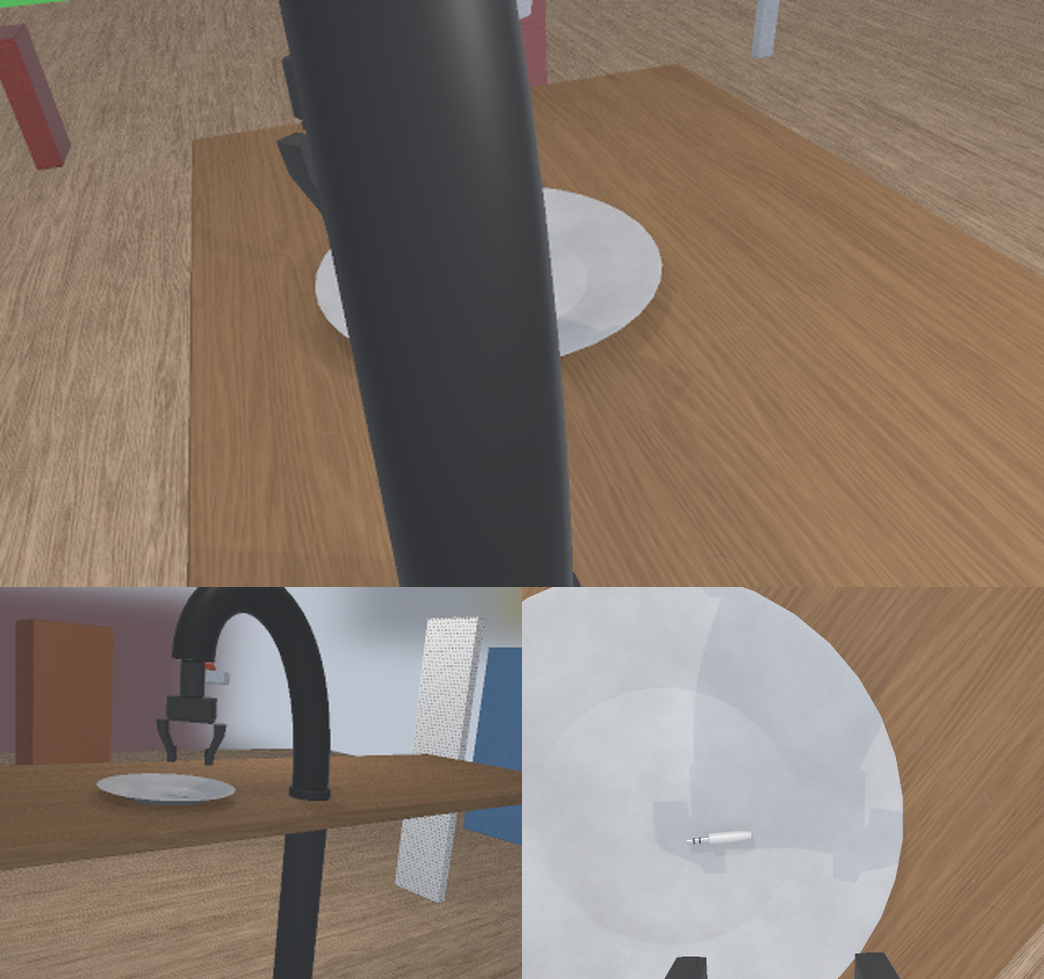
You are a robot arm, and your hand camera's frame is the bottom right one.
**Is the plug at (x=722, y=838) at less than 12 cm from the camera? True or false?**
False.

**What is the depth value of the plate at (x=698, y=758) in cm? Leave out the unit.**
21.9

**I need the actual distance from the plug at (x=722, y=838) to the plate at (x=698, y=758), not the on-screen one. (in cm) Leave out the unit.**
4.9

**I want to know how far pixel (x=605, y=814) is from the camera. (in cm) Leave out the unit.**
22.2

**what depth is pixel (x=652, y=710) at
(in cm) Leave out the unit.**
21.5

